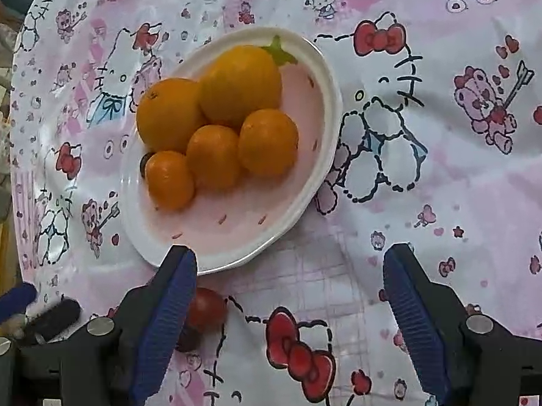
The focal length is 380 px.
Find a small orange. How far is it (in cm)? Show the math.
Position in the image: (268, 135)
Opposite edges: (265, 177), (271, 108)
Size in the image = √((271 - 265)² + (177 - 108)²) = 69 px
True size ≈ 4.3 cm
Depth = focal length · true size / size in the image = 380 · 4.3 / 69 = 23.7 cm
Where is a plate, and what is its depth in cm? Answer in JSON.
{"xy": [228, 228], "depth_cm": 25.2}
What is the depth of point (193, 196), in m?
0.278
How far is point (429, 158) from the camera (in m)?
0.199
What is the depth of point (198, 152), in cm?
24.9
